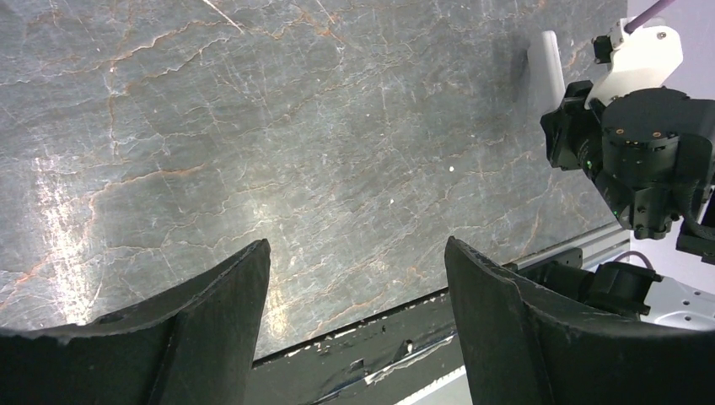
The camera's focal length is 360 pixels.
- Camera distance of the remote at x=547, y=69? No need to be exact.
- 0.47 meters
- Check the photo: how much farther is the spot at pixel x=444, y=165 than the spot at pixel x=380, y=24? No need to be exact.
- 0.07 meters
- How far into the scene is the spot at pixel x=46, y=72, counting from the camera? No need to be exact.
- 0.24 meters
